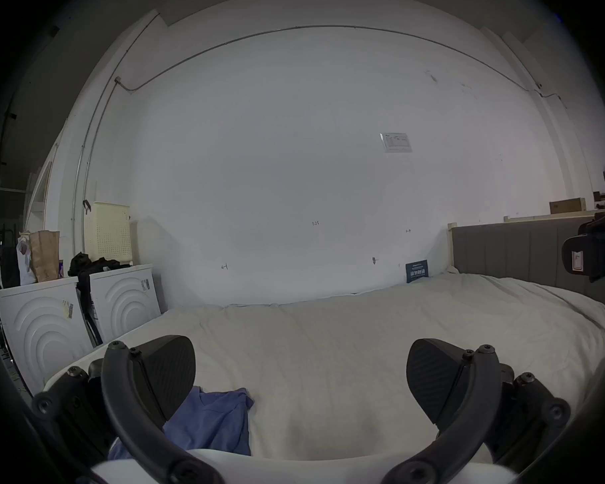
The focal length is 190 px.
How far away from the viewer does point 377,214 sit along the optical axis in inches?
44.82

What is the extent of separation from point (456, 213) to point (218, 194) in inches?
68.16

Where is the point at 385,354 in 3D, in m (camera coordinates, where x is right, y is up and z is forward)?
(0.235, -0.318, 0.442)

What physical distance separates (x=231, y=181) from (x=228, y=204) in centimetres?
16.0

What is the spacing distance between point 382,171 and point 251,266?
1.062 meters

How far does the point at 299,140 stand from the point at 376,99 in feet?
2.358

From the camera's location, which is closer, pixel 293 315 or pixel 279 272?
pixel 293 315

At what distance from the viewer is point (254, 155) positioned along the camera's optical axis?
3.871 ft

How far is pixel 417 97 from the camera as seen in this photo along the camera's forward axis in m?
1.086

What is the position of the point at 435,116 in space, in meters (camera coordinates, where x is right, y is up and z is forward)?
(1.093, 1.042, 1.081)

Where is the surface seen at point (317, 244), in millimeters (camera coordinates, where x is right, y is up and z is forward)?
(91, -16, 1160)

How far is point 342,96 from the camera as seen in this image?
113.5cm

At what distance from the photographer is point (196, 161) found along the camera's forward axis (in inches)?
47.49

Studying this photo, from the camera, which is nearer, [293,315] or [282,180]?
[293,315]

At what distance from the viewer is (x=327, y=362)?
46.1 cm

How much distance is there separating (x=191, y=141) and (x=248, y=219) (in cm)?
84.9

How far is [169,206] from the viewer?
1.227 m

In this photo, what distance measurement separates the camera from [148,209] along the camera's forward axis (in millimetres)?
1245

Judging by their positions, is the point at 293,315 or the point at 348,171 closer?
the point at 293,315

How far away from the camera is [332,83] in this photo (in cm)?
113.7

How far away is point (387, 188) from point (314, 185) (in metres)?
0.481
